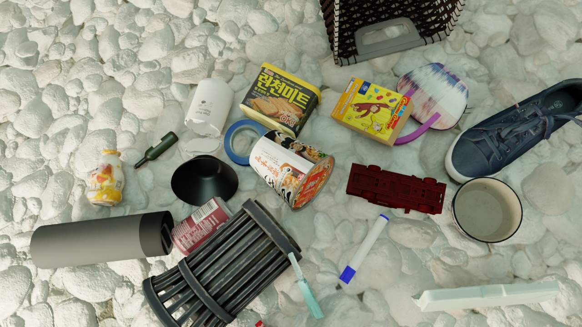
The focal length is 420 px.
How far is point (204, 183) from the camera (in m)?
0.769
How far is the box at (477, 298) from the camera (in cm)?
67.4
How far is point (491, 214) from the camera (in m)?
0.717
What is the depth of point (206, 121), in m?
0.784
